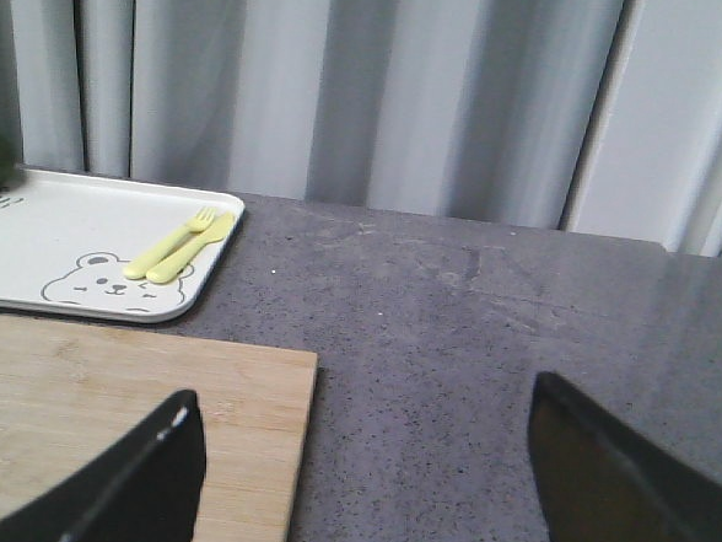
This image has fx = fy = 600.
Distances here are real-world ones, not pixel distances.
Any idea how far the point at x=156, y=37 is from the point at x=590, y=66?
Approximately 0.488 metres
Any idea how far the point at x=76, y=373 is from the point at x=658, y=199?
Approximately 0.655 metres
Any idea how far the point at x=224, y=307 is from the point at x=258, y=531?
Approximately 0.242 metres
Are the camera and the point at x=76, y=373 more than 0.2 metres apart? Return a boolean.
True
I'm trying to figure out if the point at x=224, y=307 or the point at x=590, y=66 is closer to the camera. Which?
The point at x=224, y=307
